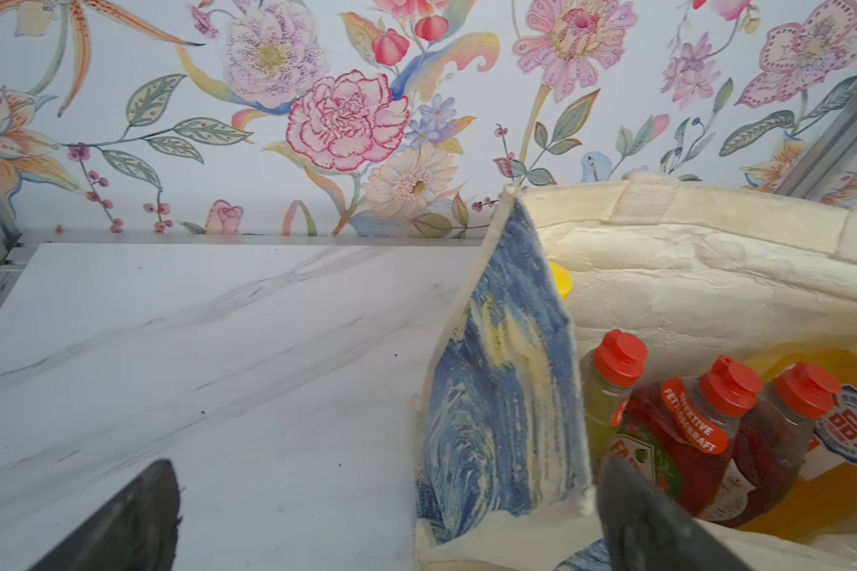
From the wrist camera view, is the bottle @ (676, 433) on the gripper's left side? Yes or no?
No.
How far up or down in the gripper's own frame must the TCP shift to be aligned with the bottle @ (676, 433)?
Down 160 mm.
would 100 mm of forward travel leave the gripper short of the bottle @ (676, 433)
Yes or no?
Yes.
